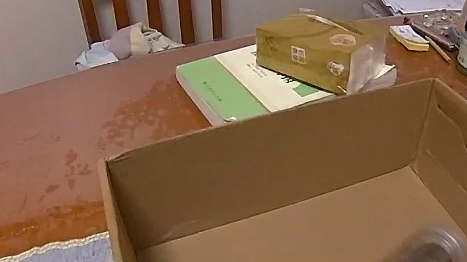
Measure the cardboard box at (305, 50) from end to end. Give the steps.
Actual size: about 15.5 cm
Endpoints: (256, 41), (382, 64)
Apparent size = sqrt((382 - 256)^2 + (64 - 41)^2) = 128 px
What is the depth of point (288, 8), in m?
1.239
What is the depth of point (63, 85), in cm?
54.8
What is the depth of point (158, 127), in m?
0.479
